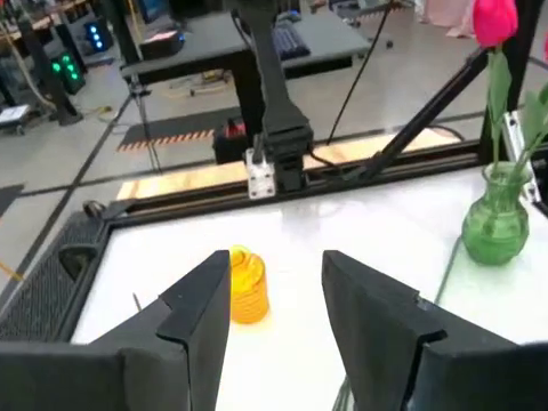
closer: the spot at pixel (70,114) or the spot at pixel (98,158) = spot at pixel (98,158)
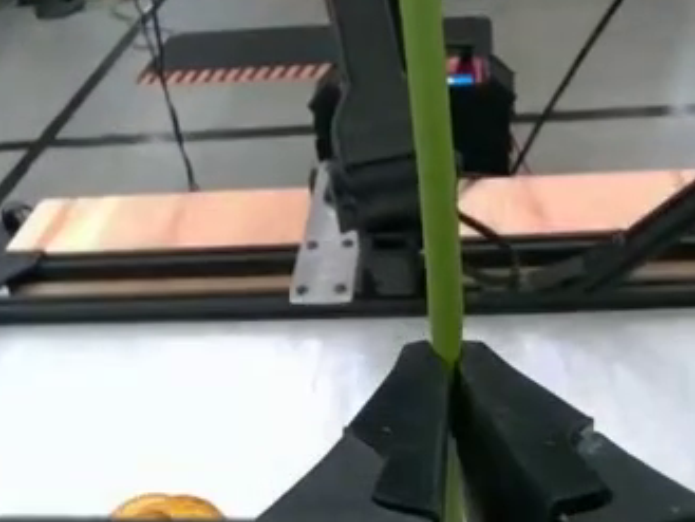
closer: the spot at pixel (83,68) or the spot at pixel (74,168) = spot at pixel (74,168)
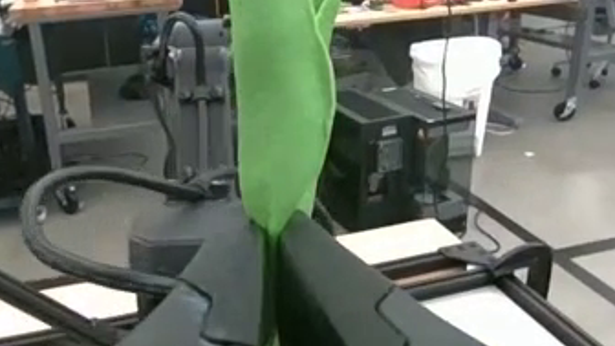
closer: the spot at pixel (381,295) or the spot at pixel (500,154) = spot at pixel (381,295)
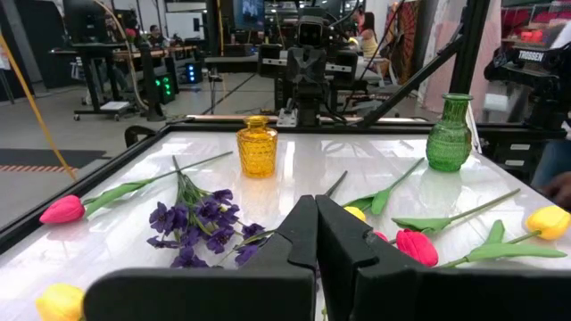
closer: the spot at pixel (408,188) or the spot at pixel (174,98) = spot at pixel (408,188)
